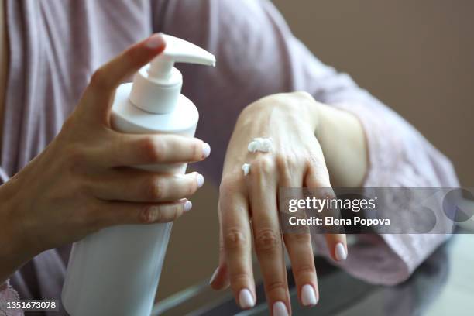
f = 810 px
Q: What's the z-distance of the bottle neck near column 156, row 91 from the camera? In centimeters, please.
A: 43.9 centimeters
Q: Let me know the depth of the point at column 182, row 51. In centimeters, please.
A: 44.1 centimeters
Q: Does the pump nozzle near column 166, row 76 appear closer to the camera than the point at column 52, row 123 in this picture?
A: Yes
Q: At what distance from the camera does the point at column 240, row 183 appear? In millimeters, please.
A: 501 millimeters
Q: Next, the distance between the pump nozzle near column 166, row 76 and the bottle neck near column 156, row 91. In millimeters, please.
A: 11 millimeters
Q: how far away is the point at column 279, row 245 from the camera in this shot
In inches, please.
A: 18.7 inches
